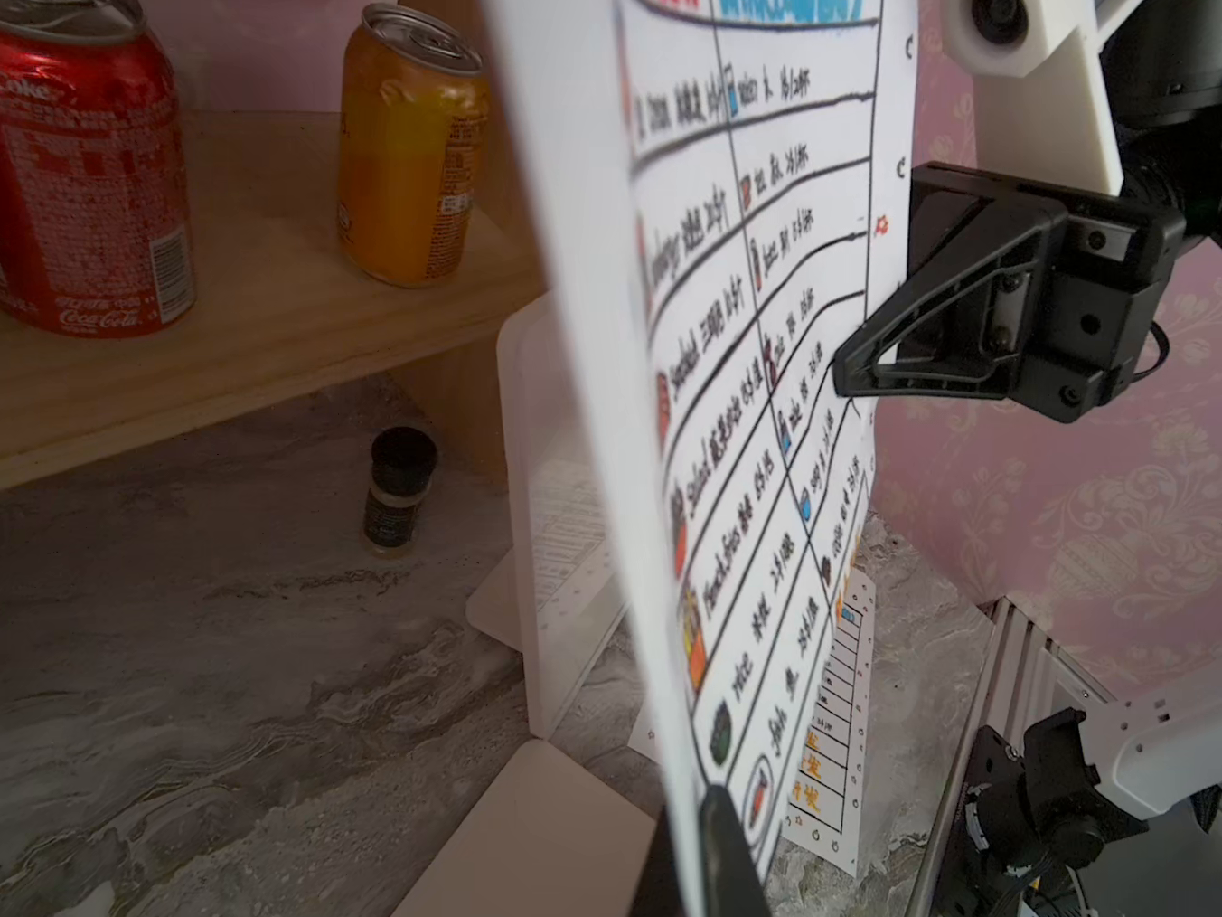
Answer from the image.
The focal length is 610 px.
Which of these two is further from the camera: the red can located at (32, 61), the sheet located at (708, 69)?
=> The red can.
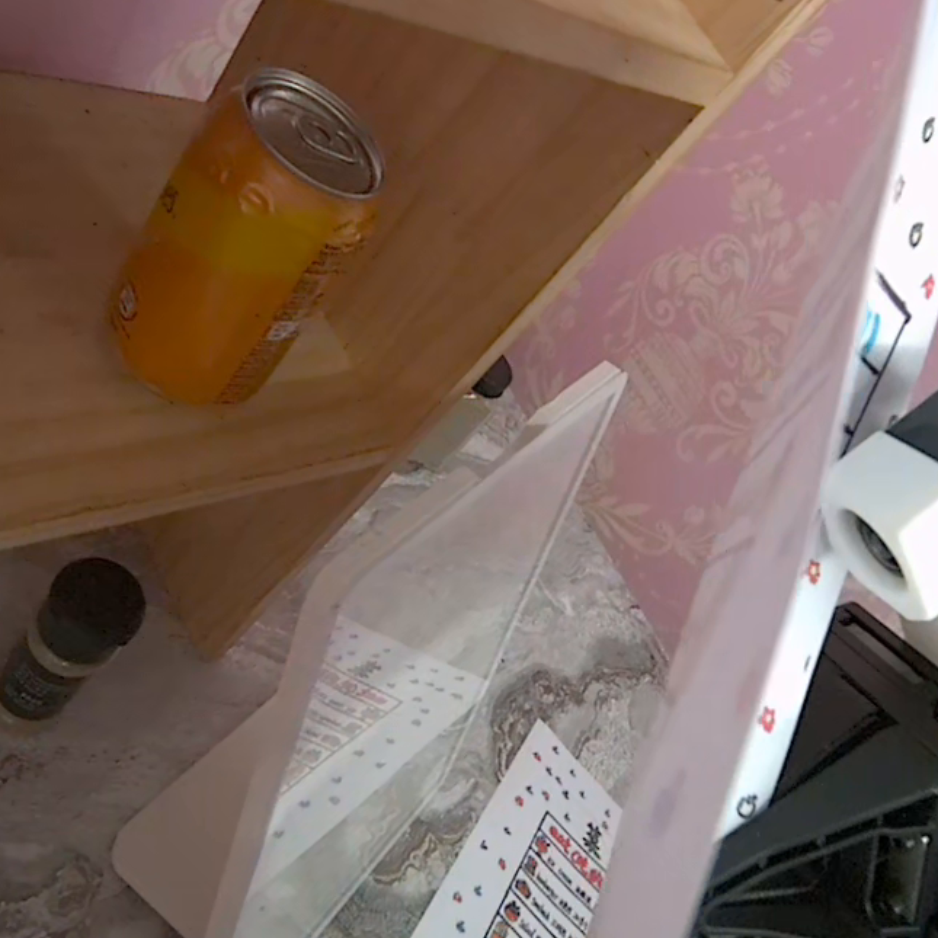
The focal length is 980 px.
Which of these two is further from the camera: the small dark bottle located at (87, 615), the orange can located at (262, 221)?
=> The small dark bottle.
